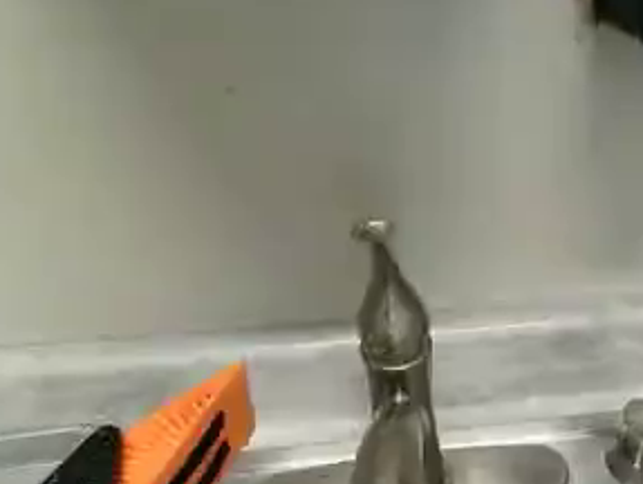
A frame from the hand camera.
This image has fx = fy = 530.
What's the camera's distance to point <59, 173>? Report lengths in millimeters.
approximately 428 millimeters
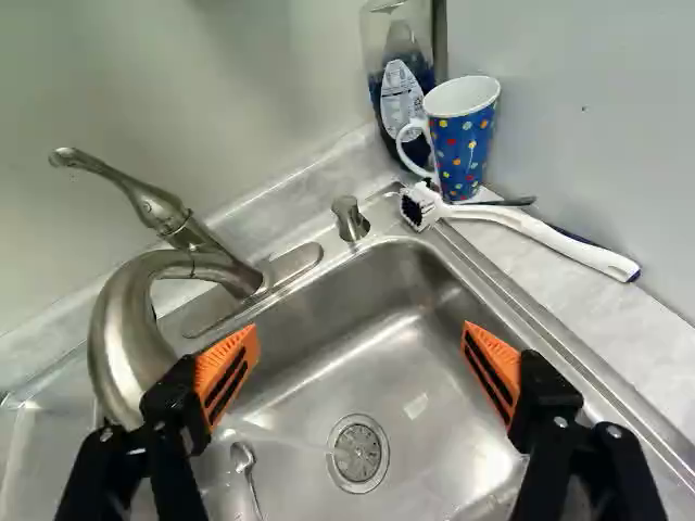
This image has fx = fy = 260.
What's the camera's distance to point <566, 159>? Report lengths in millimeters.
approximately 279 millimeters
